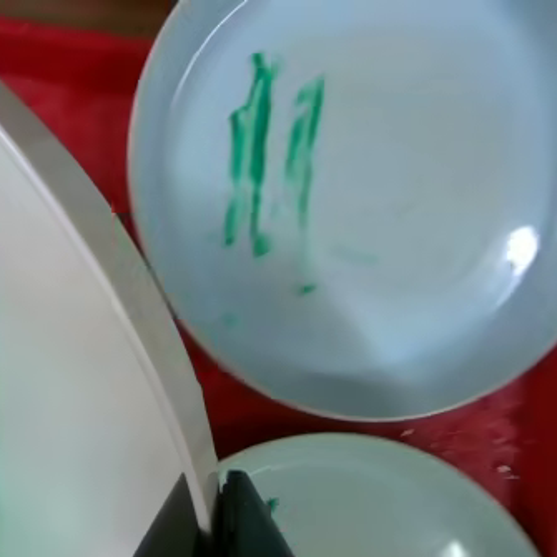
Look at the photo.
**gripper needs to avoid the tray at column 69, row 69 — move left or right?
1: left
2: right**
2

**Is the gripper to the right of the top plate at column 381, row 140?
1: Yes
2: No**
2

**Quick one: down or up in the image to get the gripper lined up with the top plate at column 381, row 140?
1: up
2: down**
1

